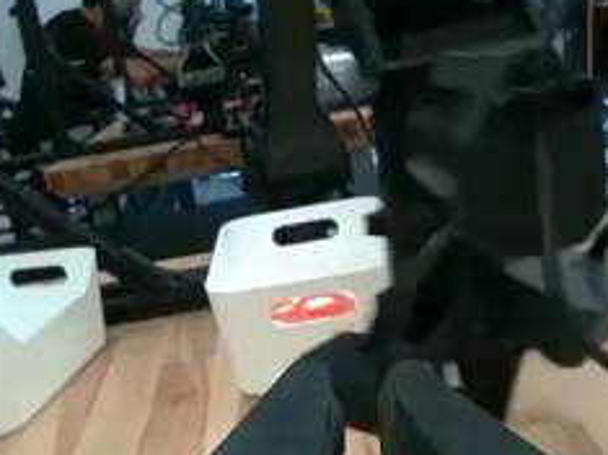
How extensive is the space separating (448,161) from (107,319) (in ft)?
1.718

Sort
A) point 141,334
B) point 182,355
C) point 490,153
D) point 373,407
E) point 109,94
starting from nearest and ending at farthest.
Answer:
point 490,153 < point 373,407 < point 182,355 < point 141,334 < point 109,94

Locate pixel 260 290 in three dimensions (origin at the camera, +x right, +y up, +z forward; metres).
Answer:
(-0.029, -0.041, 0.547)

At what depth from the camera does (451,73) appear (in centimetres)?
33.0

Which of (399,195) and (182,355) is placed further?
(182,355)

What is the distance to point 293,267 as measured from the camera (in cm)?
66.7

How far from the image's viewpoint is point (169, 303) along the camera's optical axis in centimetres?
77.6

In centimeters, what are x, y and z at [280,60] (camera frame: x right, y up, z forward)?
(-1.9, 12.9, 66.3)

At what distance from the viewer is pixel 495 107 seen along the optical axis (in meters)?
0.295

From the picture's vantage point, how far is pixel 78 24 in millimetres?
2445

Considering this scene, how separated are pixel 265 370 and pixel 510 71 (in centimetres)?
32.8

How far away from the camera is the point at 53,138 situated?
208.5 centimetres

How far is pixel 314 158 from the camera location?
723mm

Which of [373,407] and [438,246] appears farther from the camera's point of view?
[438,246]

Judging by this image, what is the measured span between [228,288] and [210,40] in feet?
5.247

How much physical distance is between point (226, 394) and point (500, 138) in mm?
352

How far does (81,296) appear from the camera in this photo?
2.233ft

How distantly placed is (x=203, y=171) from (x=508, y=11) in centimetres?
146.3

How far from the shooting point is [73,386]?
2.124 ft

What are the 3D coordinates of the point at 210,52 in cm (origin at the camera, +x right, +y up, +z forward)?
(-22.8, 42.3, 207.3)

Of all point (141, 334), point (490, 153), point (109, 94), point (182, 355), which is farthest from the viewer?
point (109, 94)

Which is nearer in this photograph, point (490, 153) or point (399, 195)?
point (490, 153)

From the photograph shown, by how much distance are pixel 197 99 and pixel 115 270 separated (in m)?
1.292
